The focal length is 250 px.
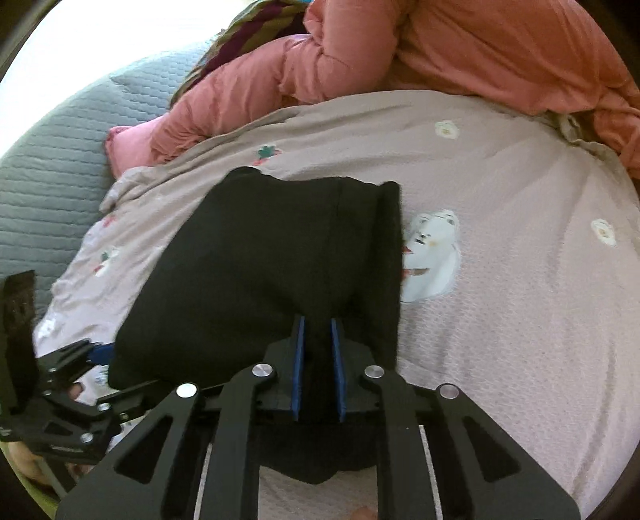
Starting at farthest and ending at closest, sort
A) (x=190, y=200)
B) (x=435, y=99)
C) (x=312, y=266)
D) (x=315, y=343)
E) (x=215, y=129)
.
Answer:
(x=215, y=129), (x=190, y=200), (x=435, y=99), (x=312, y=266), (x=315, y=343)

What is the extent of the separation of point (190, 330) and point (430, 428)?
132mm

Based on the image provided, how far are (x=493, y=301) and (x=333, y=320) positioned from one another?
0.352 ft

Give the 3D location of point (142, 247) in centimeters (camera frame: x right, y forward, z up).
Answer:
(-30.9, 35.2, 2.9)

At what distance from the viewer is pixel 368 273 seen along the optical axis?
145mm

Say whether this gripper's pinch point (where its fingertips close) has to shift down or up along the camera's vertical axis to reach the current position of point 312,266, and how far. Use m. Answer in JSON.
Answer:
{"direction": "up", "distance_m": 0.035}

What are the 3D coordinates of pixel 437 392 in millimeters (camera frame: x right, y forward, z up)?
(38, 64, -41)

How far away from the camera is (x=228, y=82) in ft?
1.306

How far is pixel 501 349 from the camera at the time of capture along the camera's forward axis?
4.25 inches

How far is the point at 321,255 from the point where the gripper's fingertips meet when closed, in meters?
0.044

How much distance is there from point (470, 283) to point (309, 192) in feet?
0.450

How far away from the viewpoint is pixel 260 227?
0.175 metres

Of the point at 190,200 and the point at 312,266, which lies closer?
the point at 312,266

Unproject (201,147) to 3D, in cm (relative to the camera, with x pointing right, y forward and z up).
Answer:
(-26.7, 47.5, 26.7)

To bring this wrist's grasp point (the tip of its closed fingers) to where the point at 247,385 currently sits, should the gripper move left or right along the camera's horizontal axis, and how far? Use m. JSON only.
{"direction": "left", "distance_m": 0.023}

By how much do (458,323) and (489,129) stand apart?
0.283 metres

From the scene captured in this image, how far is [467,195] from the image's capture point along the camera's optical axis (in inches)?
7.49

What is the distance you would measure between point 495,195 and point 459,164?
0.062 meters

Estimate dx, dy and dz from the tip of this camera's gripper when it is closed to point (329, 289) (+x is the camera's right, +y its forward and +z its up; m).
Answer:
(0.005, 0.005, 0.022)

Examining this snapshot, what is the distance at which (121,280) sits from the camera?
1.028 ft

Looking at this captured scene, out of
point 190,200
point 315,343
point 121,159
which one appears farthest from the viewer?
point 121,159

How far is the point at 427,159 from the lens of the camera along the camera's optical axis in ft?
0.790

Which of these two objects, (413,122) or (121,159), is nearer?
(413,122)

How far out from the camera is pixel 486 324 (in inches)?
4.82

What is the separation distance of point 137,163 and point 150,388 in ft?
2.597

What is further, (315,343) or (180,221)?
(180,221)

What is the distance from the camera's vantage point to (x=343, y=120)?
358mm
